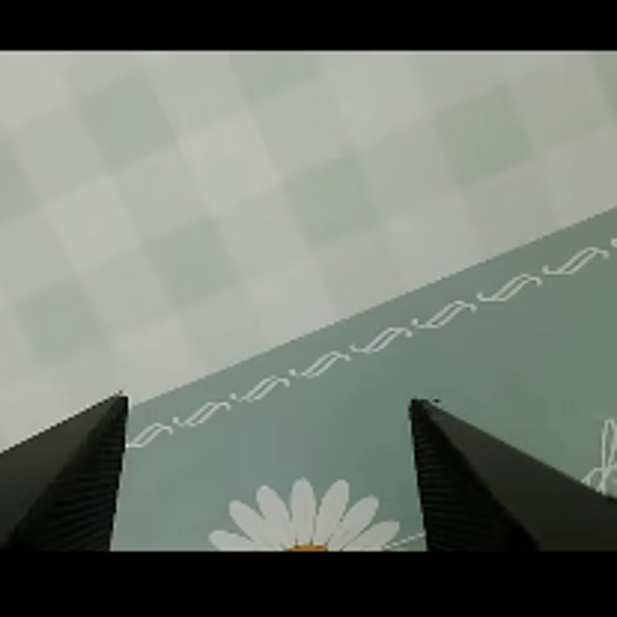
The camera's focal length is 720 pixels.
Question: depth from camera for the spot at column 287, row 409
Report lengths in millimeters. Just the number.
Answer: 392

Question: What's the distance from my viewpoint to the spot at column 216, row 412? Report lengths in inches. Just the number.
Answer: 15.5

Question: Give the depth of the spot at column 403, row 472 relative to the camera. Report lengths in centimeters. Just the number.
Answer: 40.1

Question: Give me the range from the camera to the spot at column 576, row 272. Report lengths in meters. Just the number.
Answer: 0.374

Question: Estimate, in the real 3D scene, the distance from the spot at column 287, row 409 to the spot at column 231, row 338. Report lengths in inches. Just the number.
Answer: 2.0

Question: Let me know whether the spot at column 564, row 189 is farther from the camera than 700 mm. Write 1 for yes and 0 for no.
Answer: 0

